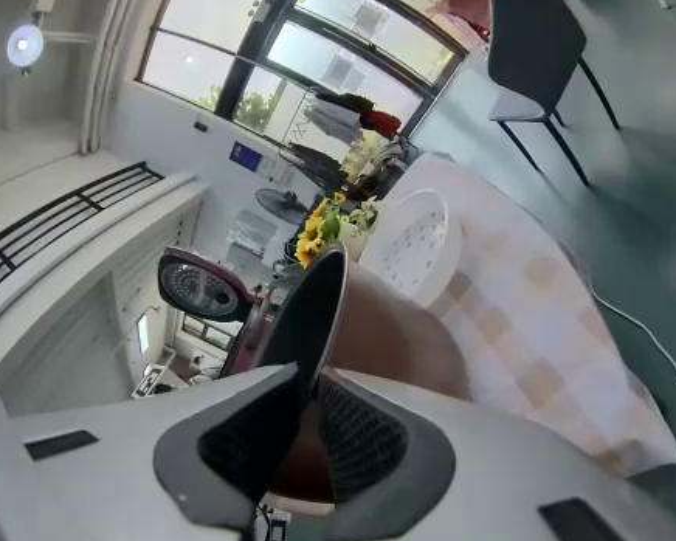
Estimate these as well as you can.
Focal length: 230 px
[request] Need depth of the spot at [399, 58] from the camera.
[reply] 2.35 m
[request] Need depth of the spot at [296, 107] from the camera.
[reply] 2.76 m
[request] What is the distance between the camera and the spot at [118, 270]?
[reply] 1.97 m
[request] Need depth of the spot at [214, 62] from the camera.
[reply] 2.31 m
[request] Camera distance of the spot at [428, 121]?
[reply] 2.57 m
